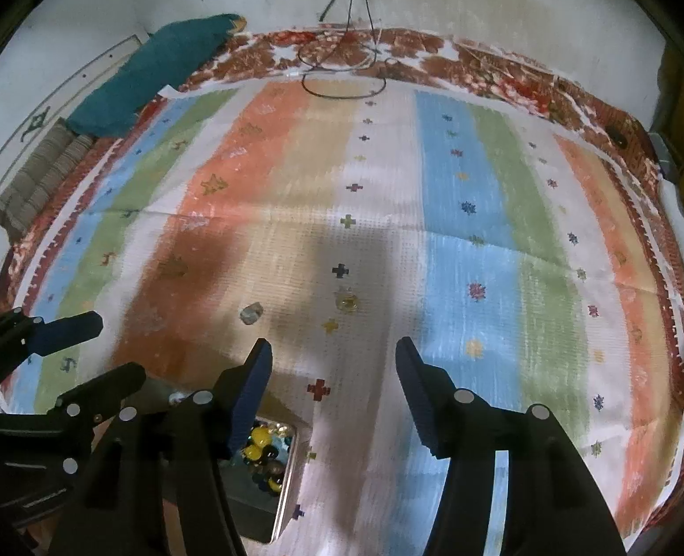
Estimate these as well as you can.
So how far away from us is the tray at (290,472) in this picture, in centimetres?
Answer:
Around 13.2 centimetres
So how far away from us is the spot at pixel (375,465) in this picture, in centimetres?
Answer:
Around 18.0 centimetres
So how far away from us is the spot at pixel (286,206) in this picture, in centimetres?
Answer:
Around 30.5 centimetres
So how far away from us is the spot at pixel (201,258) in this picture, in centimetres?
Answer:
Around 27.6 centimetres
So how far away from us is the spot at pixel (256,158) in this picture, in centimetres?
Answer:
Around 35.1 centimetres
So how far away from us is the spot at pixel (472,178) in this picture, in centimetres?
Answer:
Around 33.0 centimetres
